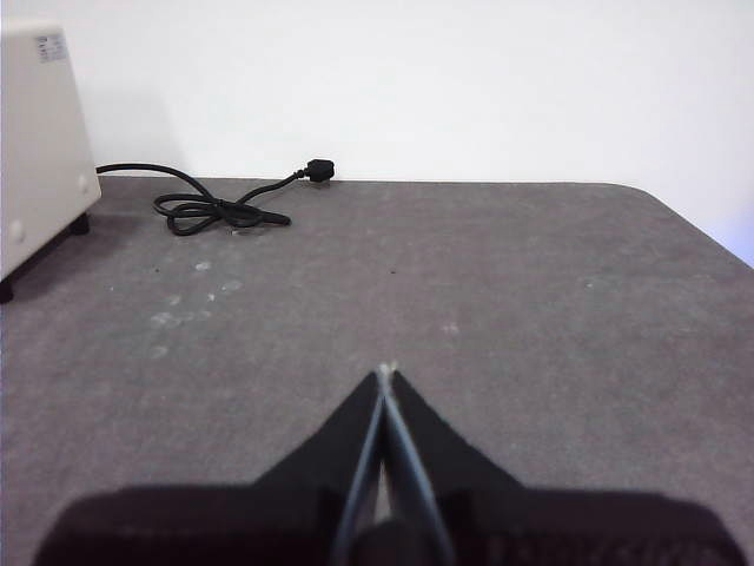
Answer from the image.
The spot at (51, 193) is 6.6 centimetres above the table.
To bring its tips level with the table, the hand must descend 15.4 centimetres.
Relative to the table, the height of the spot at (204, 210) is 1.7 centimetres.
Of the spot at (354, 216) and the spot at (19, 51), the spot at (354, 216) is lower.
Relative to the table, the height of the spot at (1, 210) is 7.7 centimetres.
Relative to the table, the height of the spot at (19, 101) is 15.0 centimetres.
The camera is 24.1 centimetres above the table.
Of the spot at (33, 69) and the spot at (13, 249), the spot at (33, 69) is higher.
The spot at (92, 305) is 0.0 centimetres above the table.
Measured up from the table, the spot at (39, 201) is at 6.5 centimetres.
